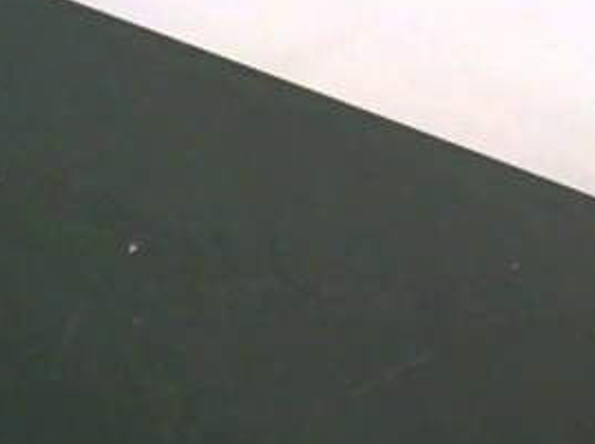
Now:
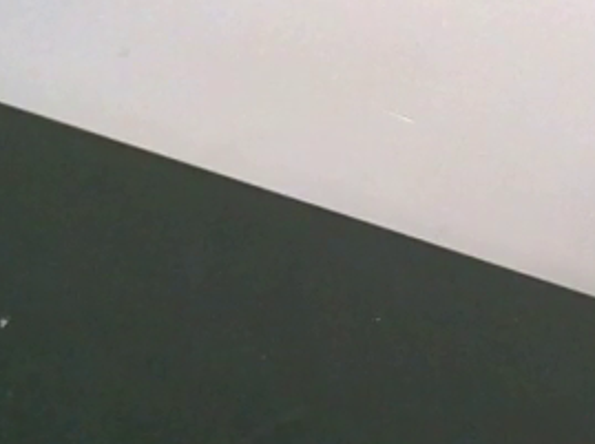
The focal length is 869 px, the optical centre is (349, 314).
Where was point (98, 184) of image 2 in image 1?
[232, 111]
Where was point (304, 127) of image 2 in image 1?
[447, 58]
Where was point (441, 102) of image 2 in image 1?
out of view
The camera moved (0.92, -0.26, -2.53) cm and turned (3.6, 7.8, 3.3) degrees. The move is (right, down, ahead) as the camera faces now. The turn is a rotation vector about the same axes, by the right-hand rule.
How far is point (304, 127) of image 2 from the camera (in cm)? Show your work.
Same point in image 1: (447, 58)
Lens distortion: small
Corrected for the turn = (447, 58) rotated by (-3.6, -7.8, -3.3) degrees = (315, 116)
Shift in x = 315 − 304 = 11 px
Pixels from centre = 315 − 349 = -34 px
Depth = (focal length × move right − pixels from centre × move ahead) / shift = (869 × 0.92 − (-34) × (-2.53)) / 11 = (799.48 − 86.02) / 11 = 713.46 / 11 = 64.9 cm
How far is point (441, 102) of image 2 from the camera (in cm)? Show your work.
Same point in image 1: out of view, so can't triangulate
Depth by eye ≈ 64.9 cm
